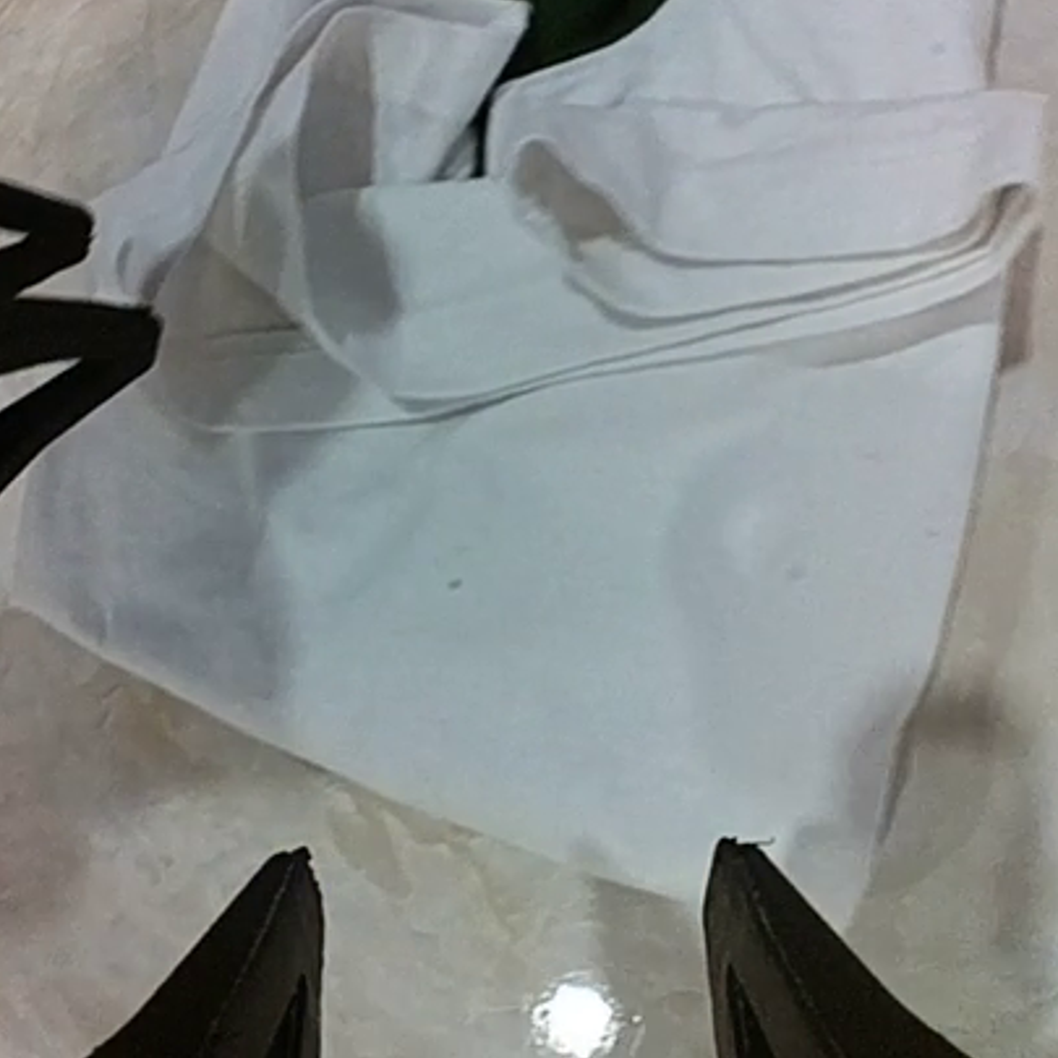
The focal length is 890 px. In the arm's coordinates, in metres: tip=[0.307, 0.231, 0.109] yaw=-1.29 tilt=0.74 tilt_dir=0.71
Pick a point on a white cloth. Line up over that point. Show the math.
White cloth: at (531, 489)
Going straight down, the gripper lands at: (662, 778)
Error right in the picture ≈ -0.027 m
Error up in the picture ≈ 0.063 m
Picture right, in the arm's axes = (cos(yaw), sin(yaw)) = (cos(-1.29), sin(-1.29)) = (0.277, -0.961)
Picture up, in the arm's axes = (-sin(yaw), cos(yaw)) = (0.961, 0.277)
Move = error right · picture right + error up · picture up = -0.027 · (0.277, -0.961) + 0.063 · (0.961, 0.277) = (0.053, 0.043) m
Goal = tip + move = (0.307, 0.231) + (0.053, 0.043) = (0.360, 0.274) m
Distance to move = √(0.053² + 0.043²) = 0.068 m
Lined up before the move (within 0.02 m)? 0.068 ≥ 0.02, so no
